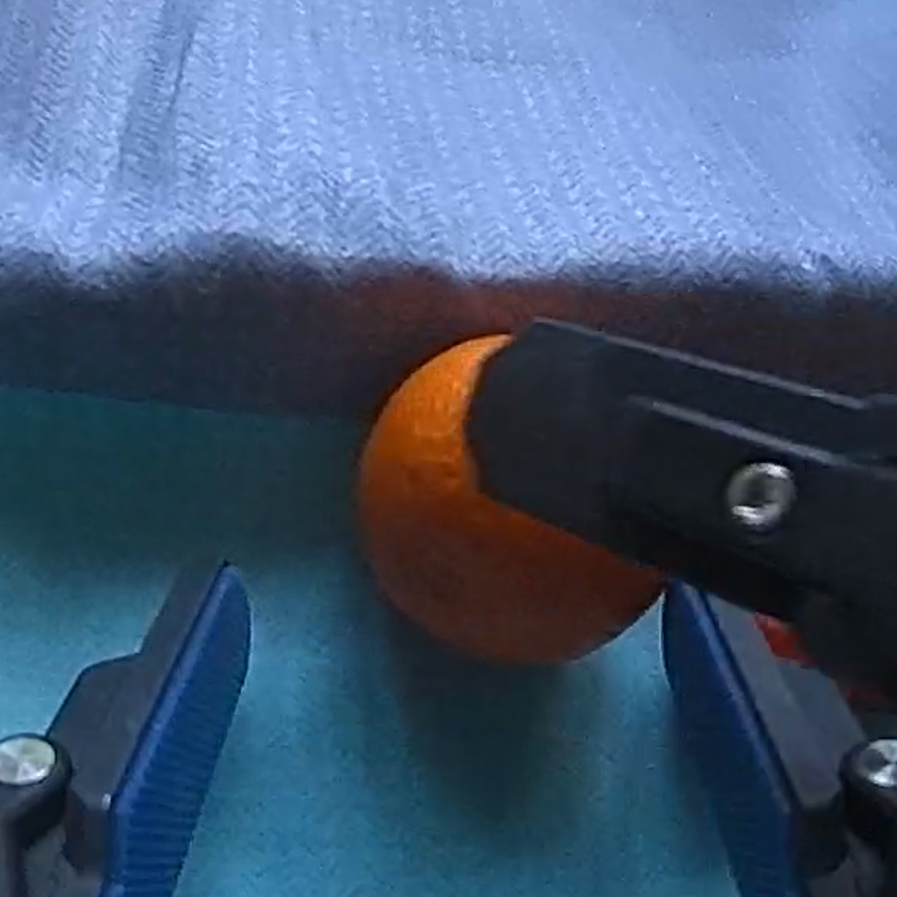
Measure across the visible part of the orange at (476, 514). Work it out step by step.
Actual size ≈ 4.2 cm
Edges: (396, 390), (571, 660)
Size in the image = sqrt((571 - 396)^2 + (660 - 390)^2) = 322 px
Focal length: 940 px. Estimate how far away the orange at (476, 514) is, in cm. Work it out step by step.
Distance = focal length * actual size / size in the image = 940 * 4.2 / 322 = 12.3 cm
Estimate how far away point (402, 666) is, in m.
0.133
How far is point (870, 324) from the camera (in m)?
0.154
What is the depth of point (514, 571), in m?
0.111
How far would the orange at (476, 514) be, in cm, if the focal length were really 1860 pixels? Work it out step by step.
Distance = focal length * actual size / size in the image = 1860 * 4.2 / 322 = 24.3 cm
